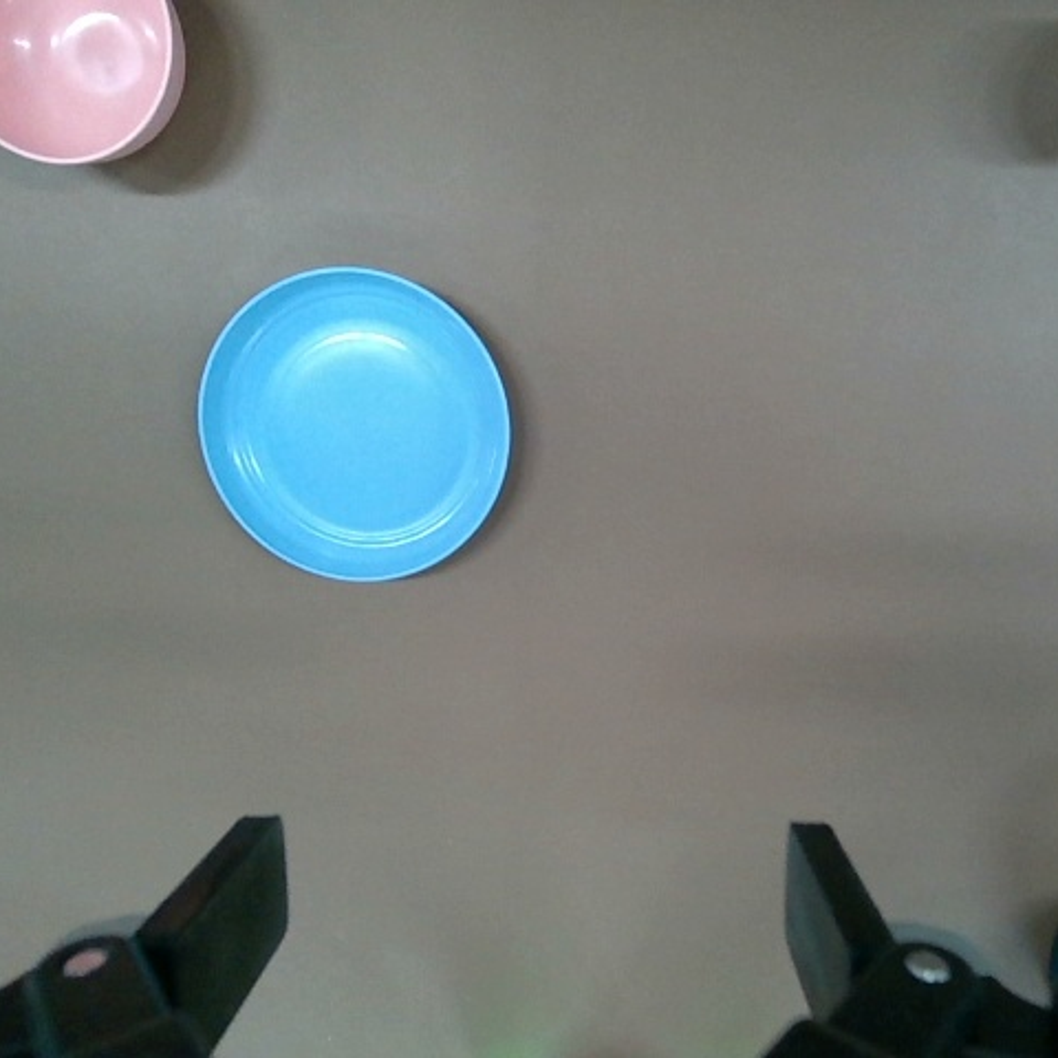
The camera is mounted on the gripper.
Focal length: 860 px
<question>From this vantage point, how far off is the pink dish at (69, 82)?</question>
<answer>50.6 cm</answer>
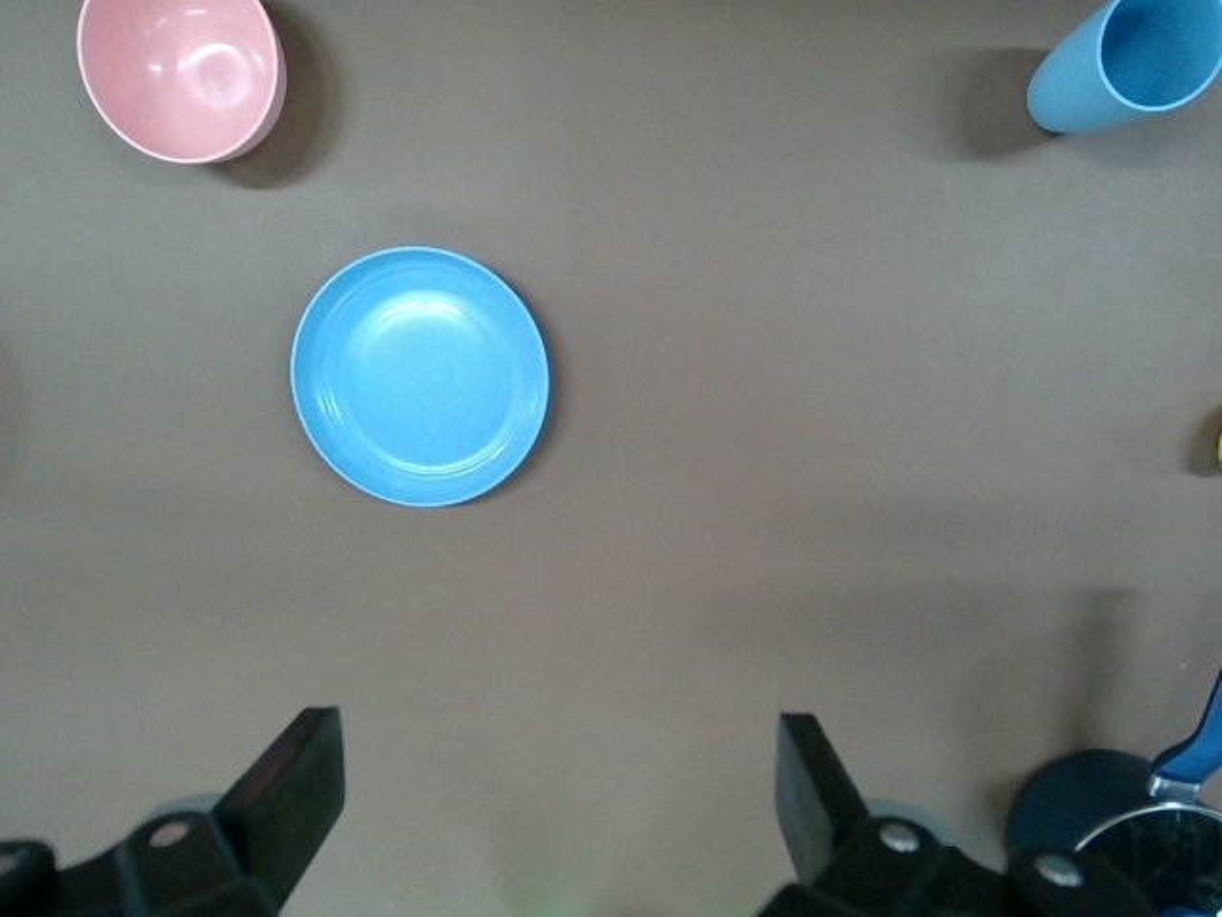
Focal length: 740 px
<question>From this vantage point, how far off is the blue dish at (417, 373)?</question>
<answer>58.1 cm</answer>
